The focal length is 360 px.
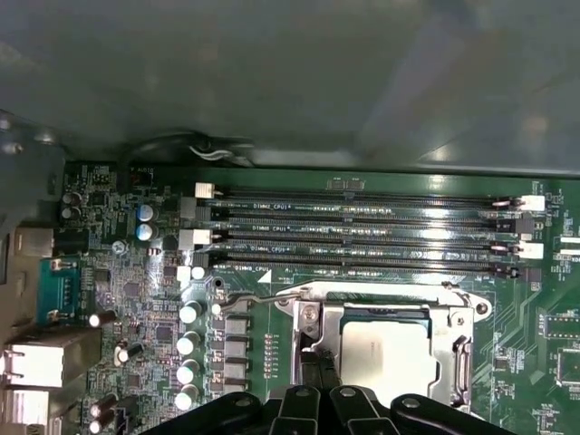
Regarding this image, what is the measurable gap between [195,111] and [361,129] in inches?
2.12

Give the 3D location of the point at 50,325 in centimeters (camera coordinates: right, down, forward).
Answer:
(-11.4, 4.9, 17.0)

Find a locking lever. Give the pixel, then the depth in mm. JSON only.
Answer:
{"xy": [249, 295], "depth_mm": 172}

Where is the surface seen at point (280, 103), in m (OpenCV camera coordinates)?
(-0.002, -0.034, 0.102)

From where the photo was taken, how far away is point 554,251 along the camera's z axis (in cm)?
16.9

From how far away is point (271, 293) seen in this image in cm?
17.3

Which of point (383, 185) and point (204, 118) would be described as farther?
point (383, 185)

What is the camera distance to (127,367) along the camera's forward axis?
0.577 ft

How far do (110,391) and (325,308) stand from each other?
0.115m

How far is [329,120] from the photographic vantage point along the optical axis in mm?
113

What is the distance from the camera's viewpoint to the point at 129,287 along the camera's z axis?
0.577 feet

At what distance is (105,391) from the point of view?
0.578ft

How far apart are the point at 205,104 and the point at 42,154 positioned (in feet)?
0.229

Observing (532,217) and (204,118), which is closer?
(204,118)

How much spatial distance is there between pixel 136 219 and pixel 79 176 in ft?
0.124

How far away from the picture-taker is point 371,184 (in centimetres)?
17.1

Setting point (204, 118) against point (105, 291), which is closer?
point (204, 118)

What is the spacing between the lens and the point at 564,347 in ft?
0.551
